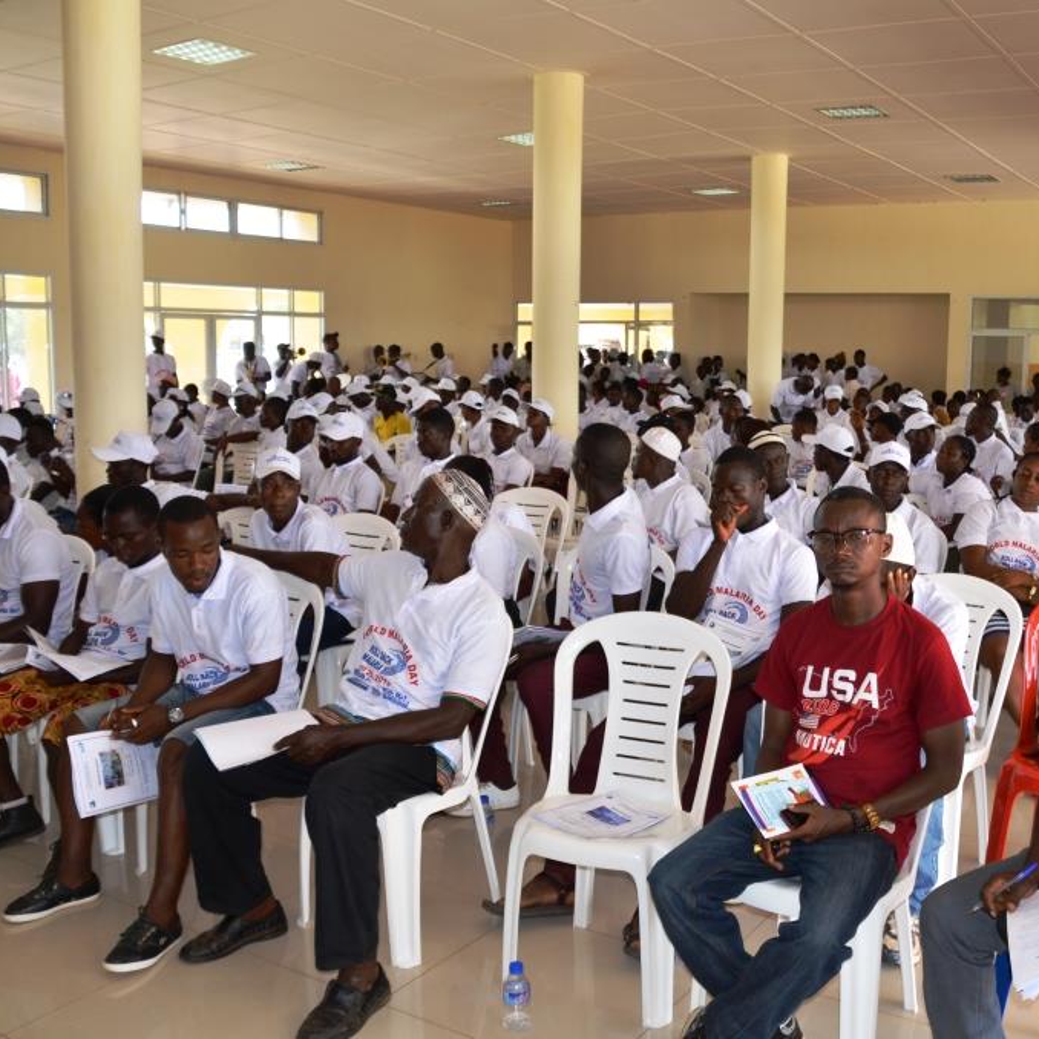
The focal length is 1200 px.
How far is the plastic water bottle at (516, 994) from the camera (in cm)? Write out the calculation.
Endpoints: (516, 959), (516, 1029)
True size: about 17.5 cm
Apparent size = 1029 - 959 = 70 px
Depth = focal length * true size / apparent size = 1200 * 17.5 / 70 = 300.0 cm
